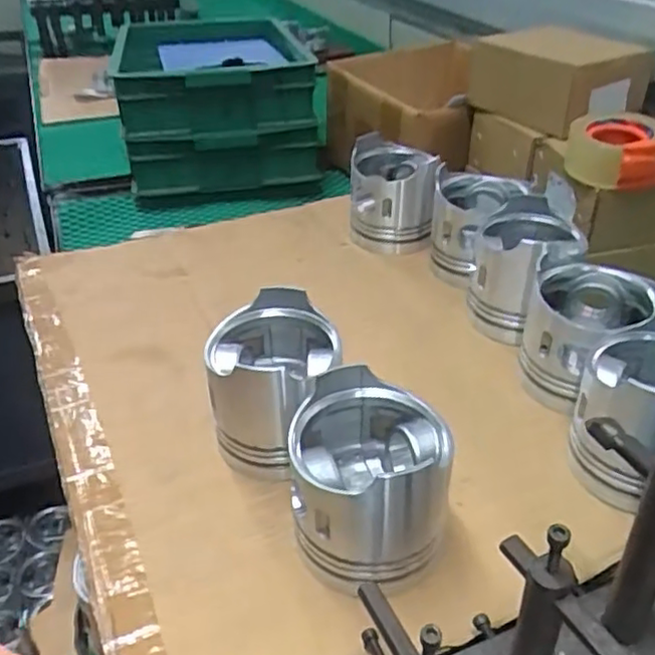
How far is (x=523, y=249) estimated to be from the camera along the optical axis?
636 mm

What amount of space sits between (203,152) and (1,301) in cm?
45.6

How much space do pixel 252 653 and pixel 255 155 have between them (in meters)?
0.893

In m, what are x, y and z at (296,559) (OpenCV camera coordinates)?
(-0.021, 0.161, 0.473)

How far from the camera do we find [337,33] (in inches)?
79.09

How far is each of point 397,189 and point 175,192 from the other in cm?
51.0

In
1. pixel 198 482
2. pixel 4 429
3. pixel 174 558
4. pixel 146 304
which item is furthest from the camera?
pixel 4 429

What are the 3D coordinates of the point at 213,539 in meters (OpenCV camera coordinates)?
(-0.082, 0.154, 0.492)

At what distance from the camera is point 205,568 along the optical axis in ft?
1.548

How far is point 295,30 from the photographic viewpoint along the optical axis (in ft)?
6.599

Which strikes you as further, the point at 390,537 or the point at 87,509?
the point at 87,509

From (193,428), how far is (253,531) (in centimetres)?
12.6

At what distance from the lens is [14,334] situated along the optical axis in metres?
1.274

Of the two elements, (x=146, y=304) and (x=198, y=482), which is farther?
(x=146, y=304)

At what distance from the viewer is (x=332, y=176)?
1.244 m

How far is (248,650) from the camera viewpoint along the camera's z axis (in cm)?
42.2

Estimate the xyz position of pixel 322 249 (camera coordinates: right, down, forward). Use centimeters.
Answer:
(-0.6, -9.7, 85.1)

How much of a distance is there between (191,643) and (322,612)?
0.085m

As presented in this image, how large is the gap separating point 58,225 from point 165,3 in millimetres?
1253

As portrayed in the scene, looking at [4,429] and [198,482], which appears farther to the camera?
[4,429]

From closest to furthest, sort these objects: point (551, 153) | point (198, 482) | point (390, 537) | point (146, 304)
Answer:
1. point (390, 537)
2. point (198, 482)
3. point (146, 304)
4. point (551, 153)

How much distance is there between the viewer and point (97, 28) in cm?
208.1

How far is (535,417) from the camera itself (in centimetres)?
59.2
